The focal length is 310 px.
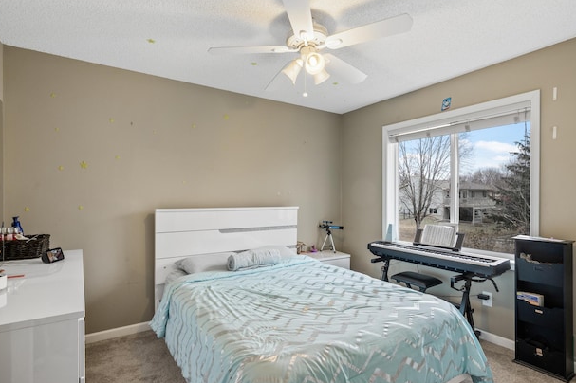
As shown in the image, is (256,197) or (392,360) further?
(256,197)

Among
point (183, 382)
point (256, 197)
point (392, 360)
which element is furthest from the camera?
point (256, 197)

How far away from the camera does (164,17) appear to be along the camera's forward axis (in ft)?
6.98

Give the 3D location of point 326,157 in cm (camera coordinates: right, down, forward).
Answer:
(55, -47, 441)

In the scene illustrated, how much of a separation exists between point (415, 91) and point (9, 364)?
3861 mm

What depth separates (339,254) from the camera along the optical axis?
13.3 ft

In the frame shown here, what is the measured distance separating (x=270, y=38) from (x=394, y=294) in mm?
2099

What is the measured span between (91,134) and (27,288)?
1758 mm

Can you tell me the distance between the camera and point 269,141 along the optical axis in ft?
12.7

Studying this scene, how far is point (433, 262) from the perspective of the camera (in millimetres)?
2934

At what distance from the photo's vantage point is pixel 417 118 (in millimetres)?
3518

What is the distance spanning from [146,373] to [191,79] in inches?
105

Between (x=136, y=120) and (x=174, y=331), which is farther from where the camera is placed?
(x=136, y=120)

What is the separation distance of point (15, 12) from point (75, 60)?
28.0 inches

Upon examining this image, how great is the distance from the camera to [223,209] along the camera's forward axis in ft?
11.0

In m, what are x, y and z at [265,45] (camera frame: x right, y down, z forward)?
(-0.18, -1.16, 2.48)

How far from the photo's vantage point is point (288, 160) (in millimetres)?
4046

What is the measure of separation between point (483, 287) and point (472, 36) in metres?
2.20

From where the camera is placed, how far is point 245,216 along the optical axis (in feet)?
11.5

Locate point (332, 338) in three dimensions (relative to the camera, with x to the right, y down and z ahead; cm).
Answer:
(23, 75, 157)

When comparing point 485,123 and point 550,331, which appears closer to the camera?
point 550,331

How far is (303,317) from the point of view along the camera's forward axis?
188 cm

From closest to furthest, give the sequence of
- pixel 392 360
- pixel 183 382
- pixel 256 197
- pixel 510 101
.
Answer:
1. pixel 392 360
2. pixel 183 382
3. pixel 510 101
4. pixel 256 197
